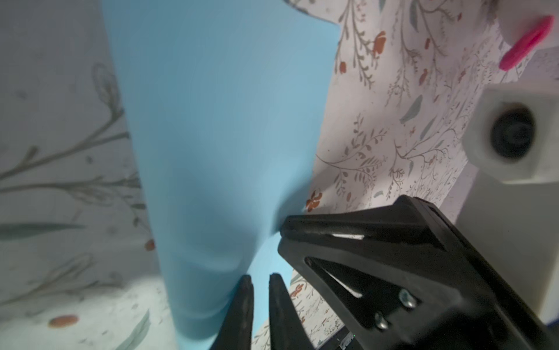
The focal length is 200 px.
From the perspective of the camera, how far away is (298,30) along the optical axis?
0.077m

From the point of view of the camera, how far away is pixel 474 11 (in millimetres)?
158

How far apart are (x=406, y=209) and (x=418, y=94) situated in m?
0.102

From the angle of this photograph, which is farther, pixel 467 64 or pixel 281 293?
pixel 467 64

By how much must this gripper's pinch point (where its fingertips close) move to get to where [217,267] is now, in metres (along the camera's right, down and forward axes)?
(-0.022, -0.006, 0.005)

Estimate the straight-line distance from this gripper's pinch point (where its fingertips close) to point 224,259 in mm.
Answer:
22

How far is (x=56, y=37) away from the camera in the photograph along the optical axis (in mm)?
44

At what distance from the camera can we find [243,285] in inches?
3.26

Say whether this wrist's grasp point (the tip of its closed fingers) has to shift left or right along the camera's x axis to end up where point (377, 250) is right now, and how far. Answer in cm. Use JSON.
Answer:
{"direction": "right", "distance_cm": 5.7}

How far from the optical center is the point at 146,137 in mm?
62

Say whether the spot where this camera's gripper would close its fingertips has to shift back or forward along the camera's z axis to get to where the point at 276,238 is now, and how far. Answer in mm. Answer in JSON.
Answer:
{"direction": "forward", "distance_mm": 31}

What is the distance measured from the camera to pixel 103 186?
0.061m

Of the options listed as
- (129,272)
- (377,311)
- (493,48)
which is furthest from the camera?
(493,48)

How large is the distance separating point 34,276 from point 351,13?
0.151 meters

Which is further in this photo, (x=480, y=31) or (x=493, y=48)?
(x=493, y=48)

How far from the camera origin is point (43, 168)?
52 millimetres

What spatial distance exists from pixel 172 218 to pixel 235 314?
0.041 meters

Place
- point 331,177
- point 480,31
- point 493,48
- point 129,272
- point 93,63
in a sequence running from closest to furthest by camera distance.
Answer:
point 93,63
point 129,272
point 331,177
point 480,31
point 493,48

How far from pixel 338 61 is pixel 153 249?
4.59 inches

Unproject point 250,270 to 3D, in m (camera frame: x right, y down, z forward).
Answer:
(-0.008, 0.055, 0.119)

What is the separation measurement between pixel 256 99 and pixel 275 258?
0.332ft

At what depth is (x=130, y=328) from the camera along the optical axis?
0.090 m

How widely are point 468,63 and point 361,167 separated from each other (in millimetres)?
169

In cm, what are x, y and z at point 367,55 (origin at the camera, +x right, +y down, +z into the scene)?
(5.8, -6.0, 10.7)

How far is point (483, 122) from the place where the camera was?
0.085m

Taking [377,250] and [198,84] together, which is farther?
[377,250]

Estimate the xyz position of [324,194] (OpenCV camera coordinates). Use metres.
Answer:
(0.044, 0.014, 0.140)
